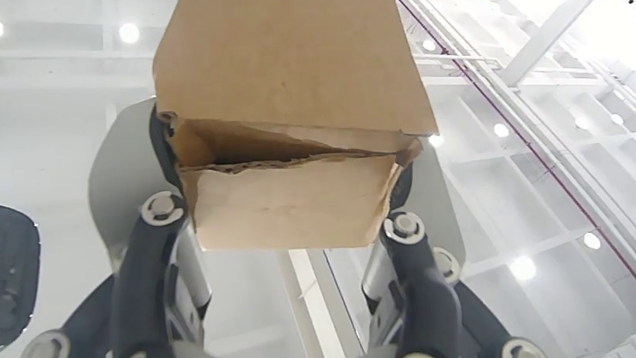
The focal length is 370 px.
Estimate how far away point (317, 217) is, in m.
0.122
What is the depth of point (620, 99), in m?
8.231
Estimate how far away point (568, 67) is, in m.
8.578
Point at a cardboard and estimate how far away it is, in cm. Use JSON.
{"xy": [291, 97], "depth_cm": 10.2}
